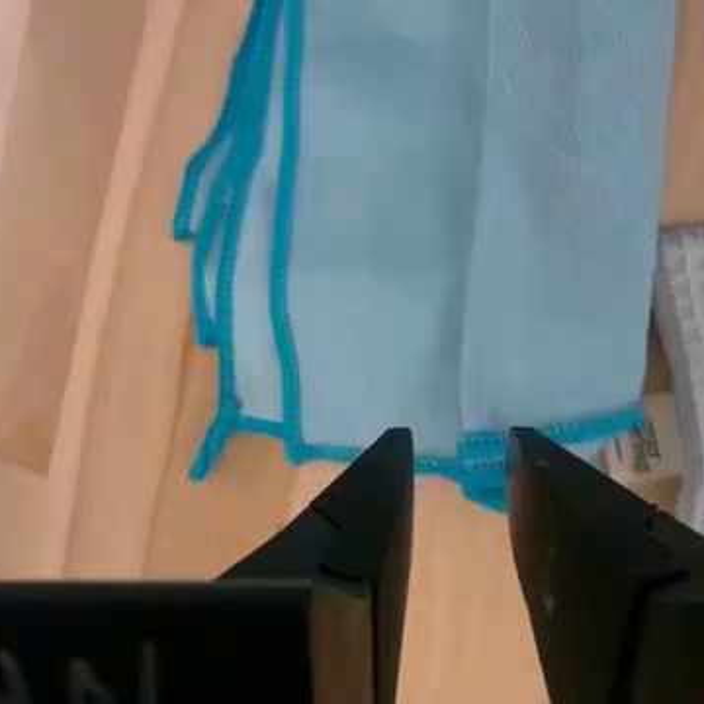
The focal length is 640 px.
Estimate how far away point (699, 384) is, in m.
0.171
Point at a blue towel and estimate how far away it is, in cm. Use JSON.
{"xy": [417, 216], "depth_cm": 19.1}
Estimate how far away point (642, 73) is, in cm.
17.6
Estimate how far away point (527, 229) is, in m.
0.184
